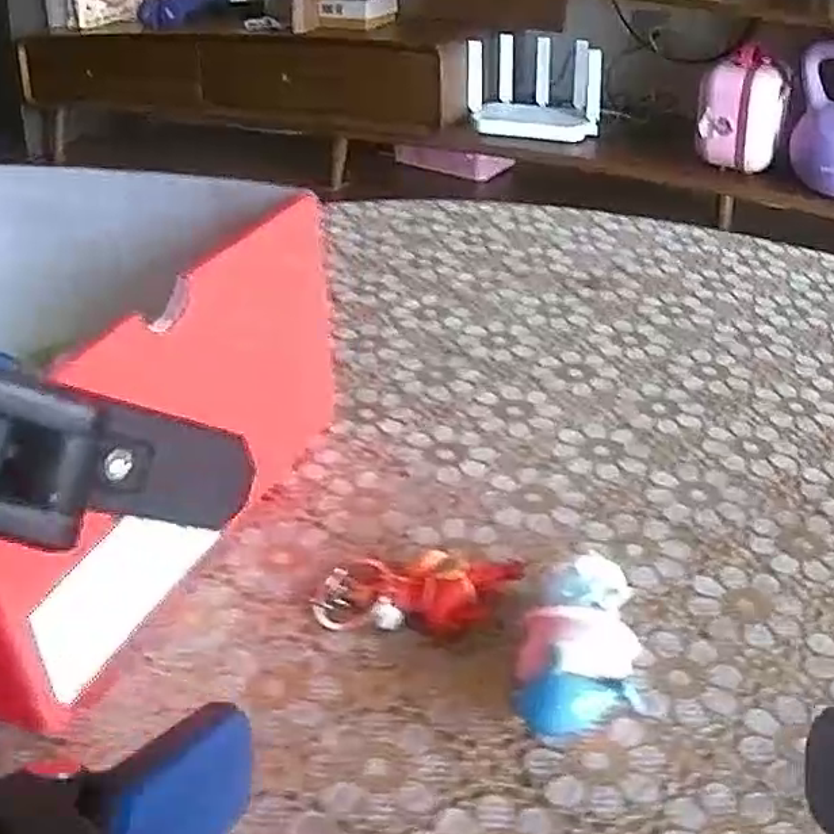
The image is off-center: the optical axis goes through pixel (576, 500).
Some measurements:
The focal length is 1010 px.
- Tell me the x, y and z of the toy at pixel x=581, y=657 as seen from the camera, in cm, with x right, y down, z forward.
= (1.3, 5.2, 29.8)
